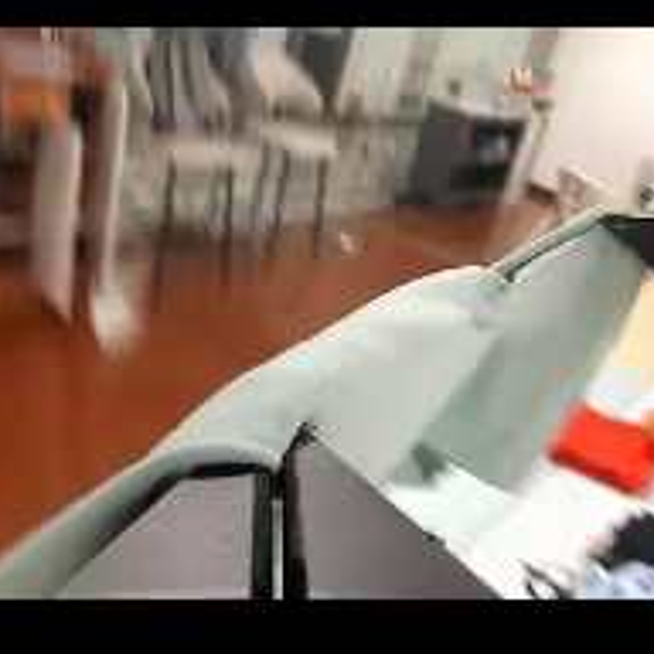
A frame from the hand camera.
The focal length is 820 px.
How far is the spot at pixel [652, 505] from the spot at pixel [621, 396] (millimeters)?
Straight line: 534 millimeters.
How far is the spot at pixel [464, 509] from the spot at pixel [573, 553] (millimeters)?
Straight line: 175 millimeters.
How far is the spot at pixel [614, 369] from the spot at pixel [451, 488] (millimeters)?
Straight line: 964 millimeters.
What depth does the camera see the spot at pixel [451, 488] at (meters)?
It's about 1.358 meters away.
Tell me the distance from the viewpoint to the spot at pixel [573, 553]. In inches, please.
Depth: 50.6 inches.
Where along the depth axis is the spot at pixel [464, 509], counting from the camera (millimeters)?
1315 millimeters from the camera.
